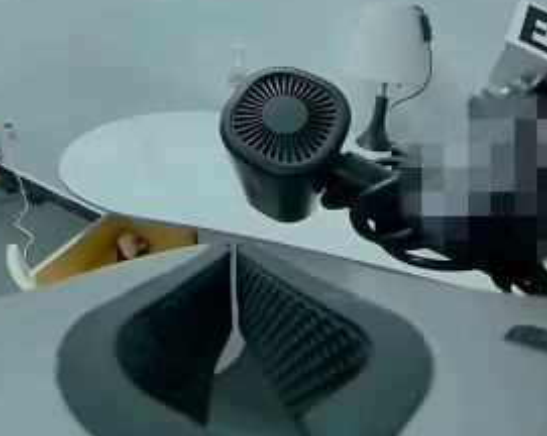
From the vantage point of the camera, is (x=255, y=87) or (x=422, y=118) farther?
(x=422, y=118)

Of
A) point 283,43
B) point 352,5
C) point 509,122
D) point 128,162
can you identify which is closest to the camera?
point 509,122

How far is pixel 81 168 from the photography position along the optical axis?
55.6cm

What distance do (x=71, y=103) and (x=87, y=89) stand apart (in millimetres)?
143

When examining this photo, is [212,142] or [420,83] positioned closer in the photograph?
[420,83]

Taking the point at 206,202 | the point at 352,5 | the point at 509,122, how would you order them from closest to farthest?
the point at 509,122 → the point at 206,202 → the point at 352,5

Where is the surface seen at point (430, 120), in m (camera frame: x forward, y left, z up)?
(0.808, -0.458, 0.249)

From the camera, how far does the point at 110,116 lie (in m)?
1.068

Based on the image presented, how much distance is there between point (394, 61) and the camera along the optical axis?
0.583m

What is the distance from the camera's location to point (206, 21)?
30.39 inches

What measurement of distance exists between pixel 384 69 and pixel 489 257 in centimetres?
55.7

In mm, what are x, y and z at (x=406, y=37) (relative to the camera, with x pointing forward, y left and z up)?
(552, -301, 360)

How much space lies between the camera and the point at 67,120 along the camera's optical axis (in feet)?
3.767

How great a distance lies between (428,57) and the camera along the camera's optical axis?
575 millimetres

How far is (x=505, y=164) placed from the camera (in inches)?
5.60

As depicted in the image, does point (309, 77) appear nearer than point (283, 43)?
Yes

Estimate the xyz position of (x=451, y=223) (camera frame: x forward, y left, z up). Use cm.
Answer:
(15.0, -8.8, -0.7)

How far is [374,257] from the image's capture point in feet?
1.536

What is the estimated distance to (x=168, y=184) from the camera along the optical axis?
1.851ft

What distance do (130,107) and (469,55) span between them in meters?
1.147

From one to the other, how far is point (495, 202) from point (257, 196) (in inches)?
5.29

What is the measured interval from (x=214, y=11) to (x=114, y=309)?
3.066ft

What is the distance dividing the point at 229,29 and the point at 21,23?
1.122 m
